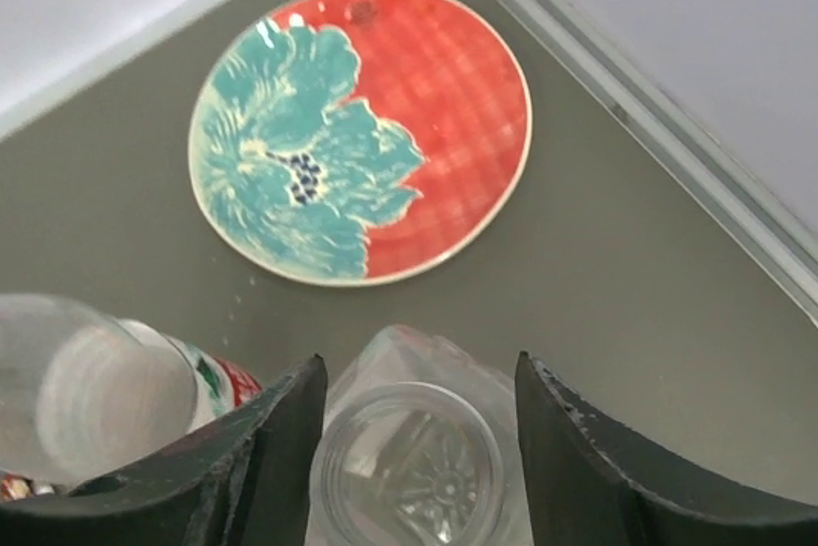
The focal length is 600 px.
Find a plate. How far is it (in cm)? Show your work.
Position in the image: (360, 137)
Opposite edges: (188, 143), (531, 124)
Apparent size = √((531 − 188)² + (143 − 124)²) = 344 px
Physical size ≈ 21.7 cm
Distance from the camera = focal length × physical size / apparent size = 600 × 21.7 / 344 = 37.8 cm
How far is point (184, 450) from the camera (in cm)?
8.8
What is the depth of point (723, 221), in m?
0.363
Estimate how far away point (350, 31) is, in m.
0.410
